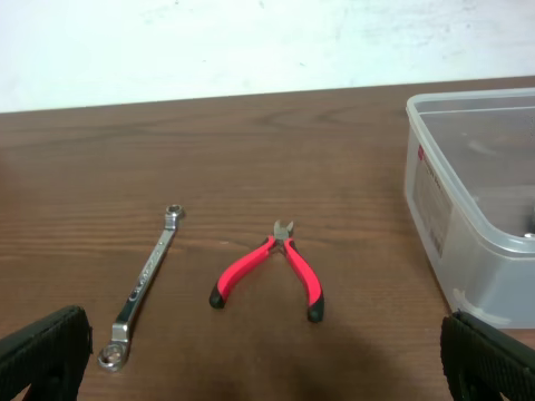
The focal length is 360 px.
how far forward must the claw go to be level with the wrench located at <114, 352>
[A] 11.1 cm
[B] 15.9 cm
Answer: [A]
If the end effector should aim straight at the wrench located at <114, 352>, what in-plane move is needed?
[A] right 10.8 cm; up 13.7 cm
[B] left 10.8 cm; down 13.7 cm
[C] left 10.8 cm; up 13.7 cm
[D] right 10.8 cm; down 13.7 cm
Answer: [B]
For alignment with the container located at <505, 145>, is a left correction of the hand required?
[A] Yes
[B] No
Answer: [B]
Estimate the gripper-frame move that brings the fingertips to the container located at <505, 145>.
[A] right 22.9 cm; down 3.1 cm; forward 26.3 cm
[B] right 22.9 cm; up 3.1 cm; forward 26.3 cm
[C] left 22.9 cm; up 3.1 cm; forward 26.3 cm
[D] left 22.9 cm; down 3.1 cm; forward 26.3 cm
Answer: [A]
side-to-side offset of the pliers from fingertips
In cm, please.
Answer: right 1.3 cm
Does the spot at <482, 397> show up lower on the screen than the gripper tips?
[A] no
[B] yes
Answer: [B]
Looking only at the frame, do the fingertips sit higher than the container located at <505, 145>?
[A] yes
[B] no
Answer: [B]
